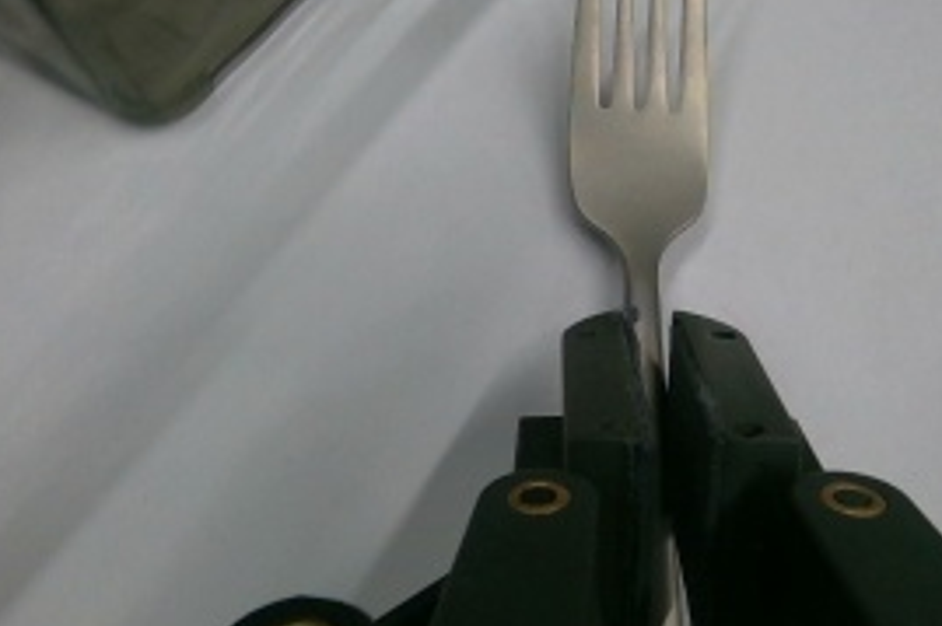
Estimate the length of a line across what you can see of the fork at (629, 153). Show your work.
Physical size ≈ 2.2 cm
Edge pixels: (572, 153), (705, 153)
Size in the image = 705 - 572 = 133 px
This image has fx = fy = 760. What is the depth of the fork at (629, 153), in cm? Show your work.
Distance from the camera = focal length × physical size / size in the image = 760 × 2.2 / 133 = 12.6 cm
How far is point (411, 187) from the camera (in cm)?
13.3
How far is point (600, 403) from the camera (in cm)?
7.9
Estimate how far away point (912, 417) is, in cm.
12.0
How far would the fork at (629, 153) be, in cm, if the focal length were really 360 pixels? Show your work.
Distance from the camera = focal length × physical size / size in the image = 360 × 2.2 / 133 = 6.0 cm
